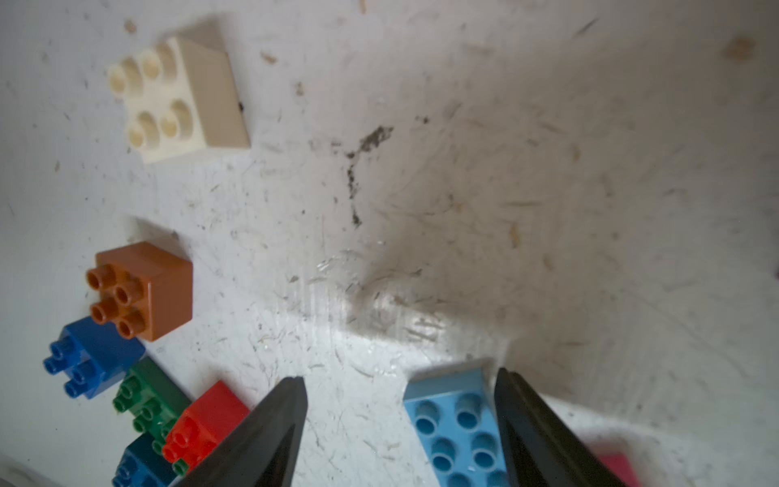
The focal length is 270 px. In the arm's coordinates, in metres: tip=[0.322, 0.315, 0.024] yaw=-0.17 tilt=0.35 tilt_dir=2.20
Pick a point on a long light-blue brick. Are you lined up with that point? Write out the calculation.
Long light-blue brick: at (459, 426)
Spot straight below the gripper: (409, 355)
Gap right in the image ≈ 0.022 m
Gap up in the image ≈ -0.012 m
Image right, in the arm's axes = (cos(yaw), sin(yaw)) = (cos(-0.17), sin(-0.17)) = (0.986, -0.169)
Image up, in the arm's axes = (-sin(yaw), cos(yaw)) = (0.169, 0.986)
Move = gap right × image right + gap up × image up = 0.022 × (0.986, -0.169) + (-0.012) × (0.169, 0.986) = (0.020, -0.016) m
New position = tip + move = (0.322, 0.315) + (0.020, -0.016) = (0.342, 0.299) m
Distance to move = √(0.020² + (-0.016)²) = 0.026 m
Lined up (within 0.02 m)? 0.026 ≥ 0.02, so no
